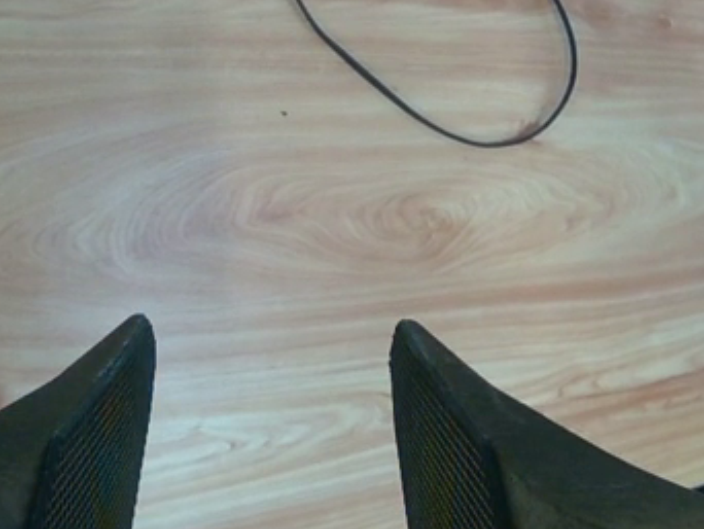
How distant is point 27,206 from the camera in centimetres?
26.7

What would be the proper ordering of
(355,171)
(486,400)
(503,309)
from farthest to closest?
(503,309)
(355,171)
(486,400)

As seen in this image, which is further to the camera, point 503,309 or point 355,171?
point 503,309

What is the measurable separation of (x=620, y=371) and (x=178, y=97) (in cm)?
28.0

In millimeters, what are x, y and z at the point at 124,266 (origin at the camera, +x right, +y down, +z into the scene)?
(-83, 1, 288)

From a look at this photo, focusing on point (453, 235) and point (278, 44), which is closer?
point (278, 44)

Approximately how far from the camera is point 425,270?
0.362 meters

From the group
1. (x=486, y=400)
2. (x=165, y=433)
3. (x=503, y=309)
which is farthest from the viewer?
(x=503, y=309)

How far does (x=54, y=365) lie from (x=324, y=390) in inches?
4.49

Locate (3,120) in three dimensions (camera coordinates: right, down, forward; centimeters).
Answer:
(-11.7, -4.8, 25.8)

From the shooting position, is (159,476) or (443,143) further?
(443,143)

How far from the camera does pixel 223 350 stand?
1.031ft

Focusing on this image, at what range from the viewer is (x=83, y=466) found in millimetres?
92

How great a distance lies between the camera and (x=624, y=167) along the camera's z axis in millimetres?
423

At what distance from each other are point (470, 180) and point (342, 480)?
14.5cm

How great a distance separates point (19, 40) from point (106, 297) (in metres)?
0.095

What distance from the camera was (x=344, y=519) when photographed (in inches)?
14.03

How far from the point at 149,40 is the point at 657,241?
0.294 metres

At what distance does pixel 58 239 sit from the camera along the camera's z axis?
27.4 cm

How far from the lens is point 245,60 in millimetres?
303

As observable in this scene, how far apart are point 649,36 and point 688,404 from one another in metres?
0.207

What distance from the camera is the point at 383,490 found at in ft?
1.200

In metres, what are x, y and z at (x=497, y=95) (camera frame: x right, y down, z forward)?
(0.066, -0.078, 0.372)
